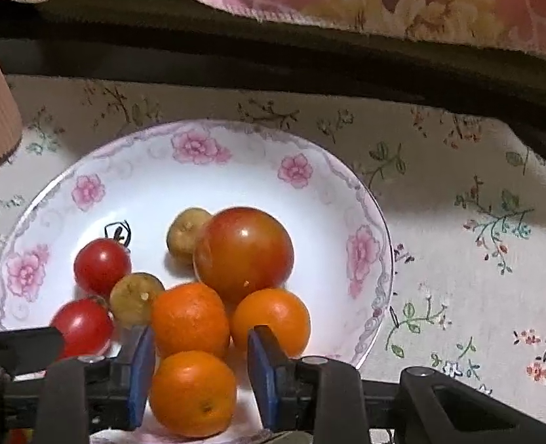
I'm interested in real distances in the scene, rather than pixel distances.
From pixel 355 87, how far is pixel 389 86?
0.063ft

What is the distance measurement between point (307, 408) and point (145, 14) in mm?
279

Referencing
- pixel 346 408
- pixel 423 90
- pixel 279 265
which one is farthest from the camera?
pixel 423 90

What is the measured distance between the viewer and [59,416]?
0.226 ft

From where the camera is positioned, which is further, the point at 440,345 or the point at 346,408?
the point at 440,345

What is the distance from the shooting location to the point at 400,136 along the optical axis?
0.858 ft

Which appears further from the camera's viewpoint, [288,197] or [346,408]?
[288,197]

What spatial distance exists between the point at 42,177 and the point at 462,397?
289mm

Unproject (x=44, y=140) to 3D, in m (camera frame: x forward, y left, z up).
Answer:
(0.317, 0.161, 0.059)

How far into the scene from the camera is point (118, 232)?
0.812 ft

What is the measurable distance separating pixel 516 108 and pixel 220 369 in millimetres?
203

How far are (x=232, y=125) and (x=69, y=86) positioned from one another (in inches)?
5.87

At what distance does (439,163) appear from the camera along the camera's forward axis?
0.259m

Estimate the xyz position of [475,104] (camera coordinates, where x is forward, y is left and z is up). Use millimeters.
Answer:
(241, -110, 62)

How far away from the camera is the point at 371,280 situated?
0.663ft

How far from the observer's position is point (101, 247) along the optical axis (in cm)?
21.6

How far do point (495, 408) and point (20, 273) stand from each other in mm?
212

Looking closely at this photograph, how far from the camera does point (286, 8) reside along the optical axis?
0.721 ft

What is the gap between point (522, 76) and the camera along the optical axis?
0.238 m

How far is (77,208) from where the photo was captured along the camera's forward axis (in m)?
0.247

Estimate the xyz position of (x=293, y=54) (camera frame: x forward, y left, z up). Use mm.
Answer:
(270, -13, 95)

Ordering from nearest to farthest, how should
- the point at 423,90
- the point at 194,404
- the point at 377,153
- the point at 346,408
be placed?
the point at 346,408 < the point at 194,404 < the point at 423,90 < the point at 377,153

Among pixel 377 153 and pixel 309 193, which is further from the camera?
pixel 377 153
